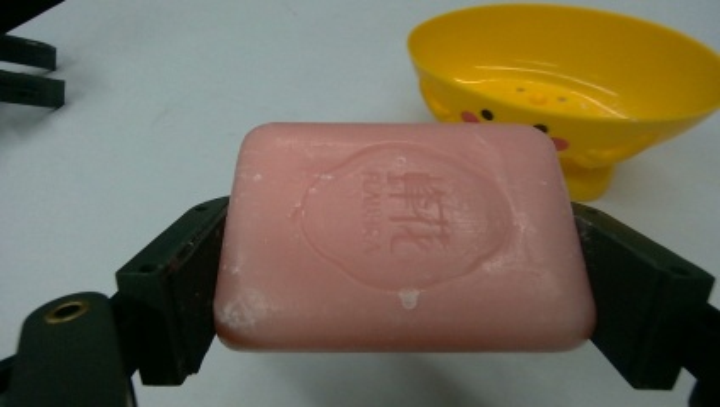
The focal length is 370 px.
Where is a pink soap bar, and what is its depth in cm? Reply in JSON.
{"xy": [401, 241], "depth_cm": 7.5}
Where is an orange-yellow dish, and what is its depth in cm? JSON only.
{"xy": [588, 73], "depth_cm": 17.8}
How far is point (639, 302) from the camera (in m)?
0.07
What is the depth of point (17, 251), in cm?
21.9
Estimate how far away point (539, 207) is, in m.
0.08
